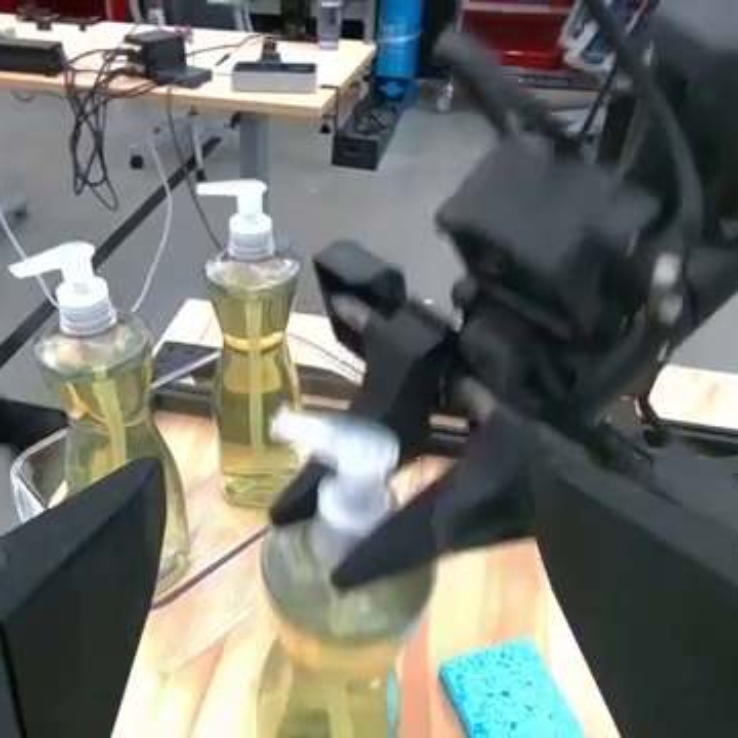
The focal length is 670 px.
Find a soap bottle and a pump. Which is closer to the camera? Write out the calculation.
Soap bottle: at (251, 269), depth: about 41.2 cm
Pump: at (87, 310), depth: about 33.9 cm
Compare the depths: 33.9 < 41.2
Closer to the camera: pump
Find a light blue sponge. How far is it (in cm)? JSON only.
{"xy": [501, 687], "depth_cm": 39.6}
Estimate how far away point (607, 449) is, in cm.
20.4
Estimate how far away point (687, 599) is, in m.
0.071
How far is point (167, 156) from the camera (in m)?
3.270
